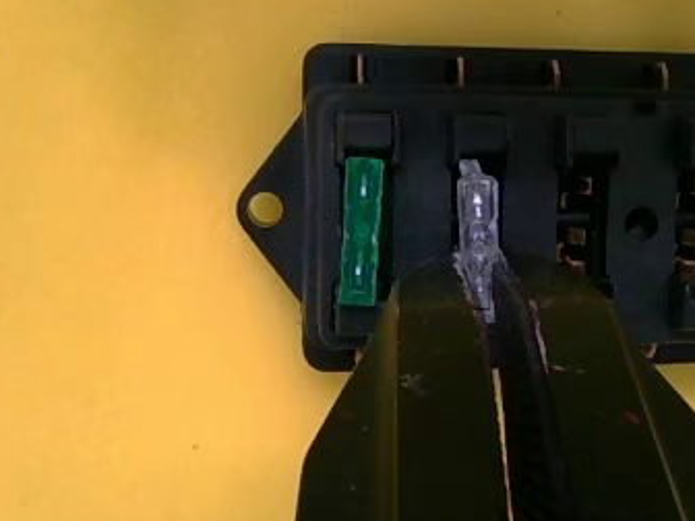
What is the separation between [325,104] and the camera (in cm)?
10.7

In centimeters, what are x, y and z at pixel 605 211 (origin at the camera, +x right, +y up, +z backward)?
(3.5, 0.7, -11.0)

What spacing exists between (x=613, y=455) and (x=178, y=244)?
0.084m

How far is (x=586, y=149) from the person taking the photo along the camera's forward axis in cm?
10.9

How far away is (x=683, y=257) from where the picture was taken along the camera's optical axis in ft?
0.371

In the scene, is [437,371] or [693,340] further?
[693,340]

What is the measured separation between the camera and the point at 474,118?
0.107 metres

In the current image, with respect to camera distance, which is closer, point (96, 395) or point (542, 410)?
point (542, 410)

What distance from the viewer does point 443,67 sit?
0.397 ft

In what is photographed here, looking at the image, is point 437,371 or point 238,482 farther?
point 238,482

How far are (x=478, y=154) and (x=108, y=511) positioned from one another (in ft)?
0.268

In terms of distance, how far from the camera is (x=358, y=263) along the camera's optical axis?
0.343ft

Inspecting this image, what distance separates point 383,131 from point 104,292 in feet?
0.176

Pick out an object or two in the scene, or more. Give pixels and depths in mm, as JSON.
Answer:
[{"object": "green fuse", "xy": [363, 228], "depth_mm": 104}]

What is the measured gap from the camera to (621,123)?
109mm

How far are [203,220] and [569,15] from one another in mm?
68

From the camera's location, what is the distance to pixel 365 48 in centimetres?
12.0

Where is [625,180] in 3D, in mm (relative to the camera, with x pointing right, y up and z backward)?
(38, 11, -109)
